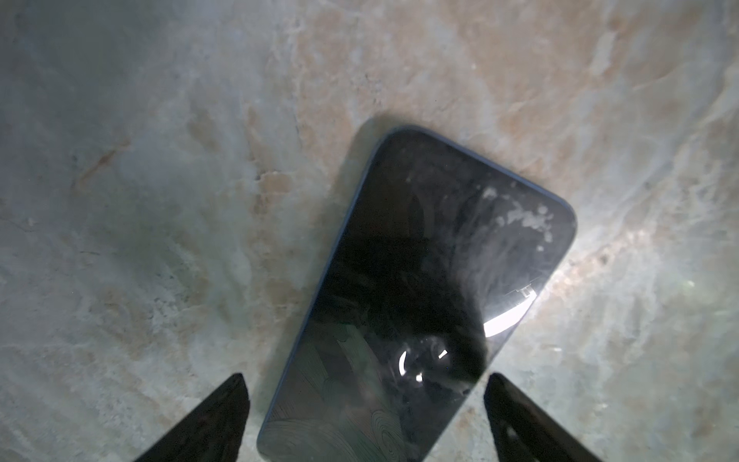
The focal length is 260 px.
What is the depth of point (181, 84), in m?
0.086
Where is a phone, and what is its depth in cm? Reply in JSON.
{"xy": [455, 238], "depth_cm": 8.6}
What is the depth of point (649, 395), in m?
0.108
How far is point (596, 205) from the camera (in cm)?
8.8
